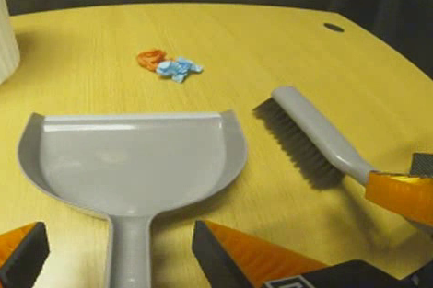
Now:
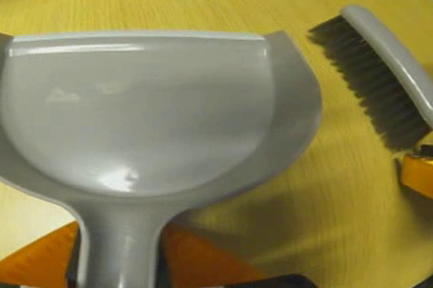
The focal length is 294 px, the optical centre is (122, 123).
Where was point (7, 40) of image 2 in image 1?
[42, 118]
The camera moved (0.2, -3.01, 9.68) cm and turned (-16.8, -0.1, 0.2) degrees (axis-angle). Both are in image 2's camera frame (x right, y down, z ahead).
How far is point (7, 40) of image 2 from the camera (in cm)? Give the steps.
In image 1: (42, 118)
Lens distortion: too large to triangulate
Estimated depth ≈ 21.2 cm
